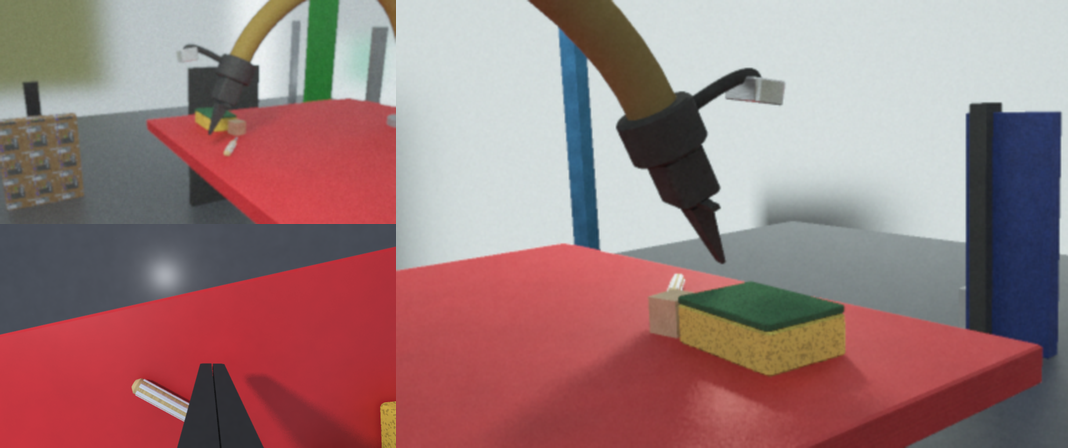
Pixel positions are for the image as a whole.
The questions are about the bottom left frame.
Question: Is the screwdriver located at (160,398) within 2.4 cm of the gripper's line of approach?
Answer: no

Question: Tell me how much farther the gripper must advance to line up with the screwdriver located at (160,398).
Answer: 0.6 cm

